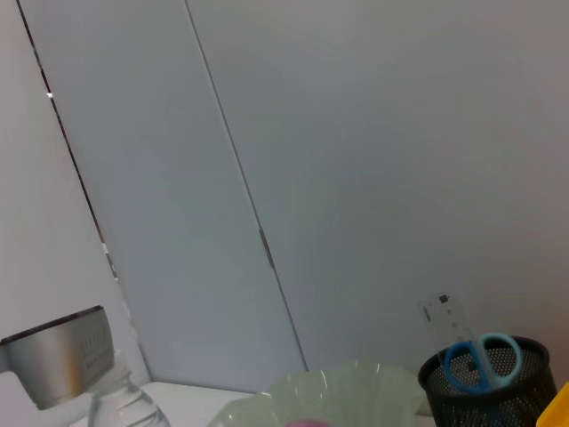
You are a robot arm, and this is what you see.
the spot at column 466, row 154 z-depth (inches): 16
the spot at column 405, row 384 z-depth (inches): 20
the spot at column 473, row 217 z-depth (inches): 17
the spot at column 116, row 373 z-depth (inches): 15
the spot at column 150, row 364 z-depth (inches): 36
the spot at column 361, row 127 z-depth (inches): 19
